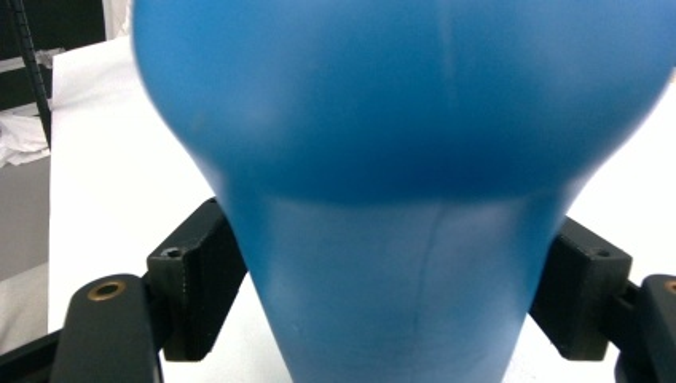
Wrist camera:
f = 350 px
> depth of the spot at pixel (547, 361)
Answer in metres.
0.153
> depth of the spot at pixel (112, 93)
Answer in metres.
0.403
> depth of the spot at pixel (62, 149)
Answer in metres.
0.320
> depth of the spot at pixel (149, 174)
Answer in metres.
0.279
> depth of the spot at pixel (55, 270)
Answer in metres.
0.215
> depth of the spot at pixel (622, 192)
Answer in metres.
0.221
